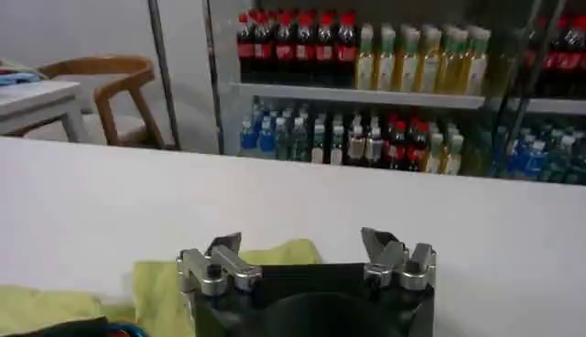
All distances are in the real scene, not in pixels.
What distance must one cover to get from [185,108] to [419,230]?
6.004ft

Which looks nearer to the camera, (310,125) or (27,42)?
(310,125)

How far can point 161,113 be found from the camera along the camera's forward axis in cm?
190.9

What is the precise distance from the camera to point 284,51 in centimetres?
105.9

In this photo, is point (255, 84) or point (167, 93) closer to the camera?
point (255, 84)

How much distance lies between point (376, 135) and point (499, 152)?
1.295ft

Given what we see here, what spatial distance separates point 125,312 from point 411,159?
1.08 meters

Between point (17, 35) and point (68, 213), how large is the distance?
7.710 feet

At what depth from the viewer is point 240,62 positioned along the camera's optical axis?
113.6 centimetres

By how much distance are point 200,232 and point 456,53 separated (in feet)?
3.33

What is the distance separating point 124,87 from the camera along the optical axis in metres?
1.22

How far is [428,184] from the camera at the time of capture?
0.37m

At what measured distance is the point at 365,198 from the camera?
13.64 inches

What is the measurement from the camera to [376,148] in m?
1.14

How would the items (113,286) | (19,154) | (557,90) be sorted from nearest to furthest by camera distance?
(113,286) → (19,154) → (557,90)

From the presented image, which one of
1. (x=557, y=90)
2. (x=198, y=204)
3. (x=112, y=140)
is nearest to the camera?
(x=198, y=204)

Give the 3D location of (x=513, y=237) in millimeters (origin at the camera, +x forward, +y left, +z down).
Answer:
(288, -208, 61)

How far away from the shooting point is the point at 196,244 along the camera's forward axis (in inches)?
10.95

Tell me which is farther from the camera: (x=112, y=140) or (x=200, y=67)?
(x=200, y=67)

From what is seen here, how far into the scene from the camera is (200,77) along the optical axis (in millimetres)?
1750

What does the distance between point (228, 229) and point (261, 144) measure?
93.7 cm

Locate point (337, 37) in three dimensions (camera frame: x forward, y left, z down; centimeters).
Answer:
(101.7, -13.7, -46.2)

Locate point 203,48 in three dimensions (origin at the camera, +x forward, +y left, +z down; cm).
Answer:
(167.0, 51.4, -69.8)
